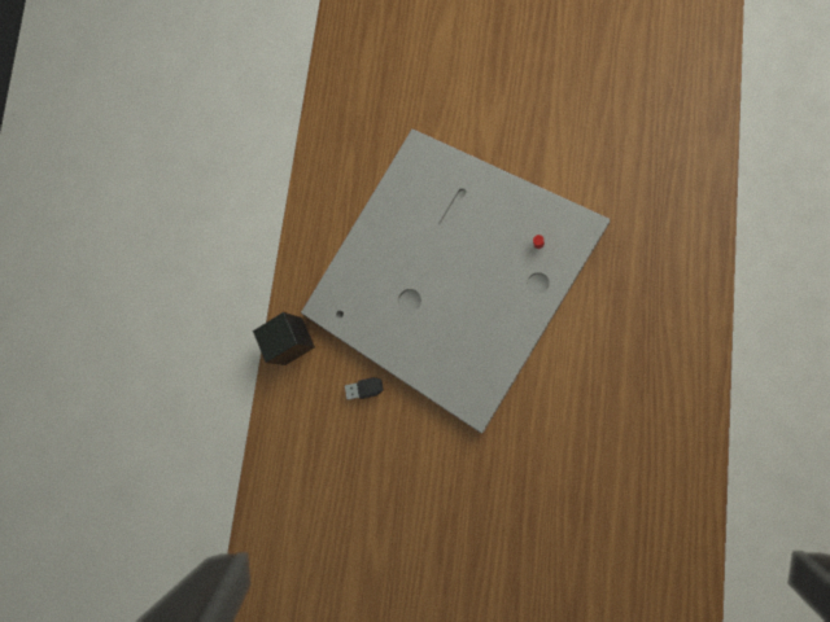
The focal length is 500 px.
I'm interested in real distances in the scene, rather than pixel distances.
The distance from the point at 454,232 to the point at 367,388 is 14.8 centimetres.
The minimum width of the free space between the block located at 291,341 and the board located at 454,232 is 0.6 centimetres.
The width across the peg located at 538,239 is 0.8 centimetres.
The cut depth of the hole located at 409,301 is 0.5 centimetres.
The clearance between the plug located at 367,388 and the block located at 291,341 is 4.7 centimetres.
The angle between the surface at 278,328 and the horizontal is 0 degrees.
